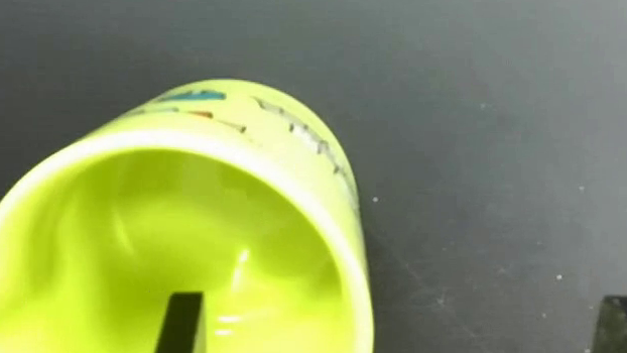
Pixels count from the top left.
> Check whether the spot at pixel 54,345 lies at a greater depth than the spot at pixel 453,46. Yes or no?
no
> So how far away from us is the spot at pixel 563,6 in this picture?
22.5 cm
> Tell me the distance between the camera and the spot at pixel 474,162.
23.7 cm
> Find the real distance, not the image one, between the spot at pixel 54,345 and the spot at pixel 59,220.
3.2 cm
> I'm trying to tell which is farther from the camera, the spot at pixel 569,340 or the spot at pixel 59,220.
the spot at pixel 569,340
